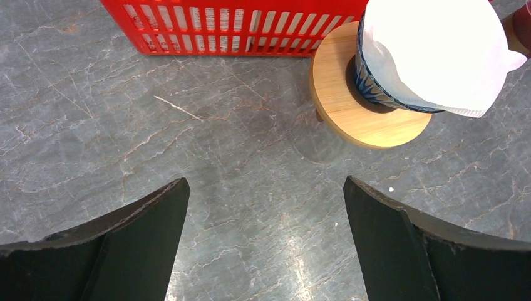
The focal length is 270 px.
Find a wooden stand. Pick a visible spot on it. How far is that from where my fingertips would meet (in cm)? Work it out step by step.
Where the fingertips would meet: at (266, 185), depth ≈ 14.9 cm
Wooden stand: at (363, 122), depth ≈ 22.8 cm
Forward = object depth - fingertip depth = 22.8 - 14.9 = 7.9 cm
Right of the fingertips ≈ 8.1 cm
Down from the fingertips ≈ -4.3 cm
Total distance = √(forward² + right² + down²) = √(7.9² + 8.1² + (-4.3)²) = 12.1 cm
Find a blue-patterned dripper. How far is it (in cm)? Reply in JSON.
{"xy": [376, 84], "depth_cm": 17.9}
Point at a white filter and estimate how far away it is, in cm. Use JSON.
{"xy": [432, 50], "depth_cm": 16.0}
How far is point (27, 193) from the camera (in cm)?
29.0
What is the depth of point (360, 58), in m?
0.19
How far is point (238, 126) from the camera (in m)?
0.35
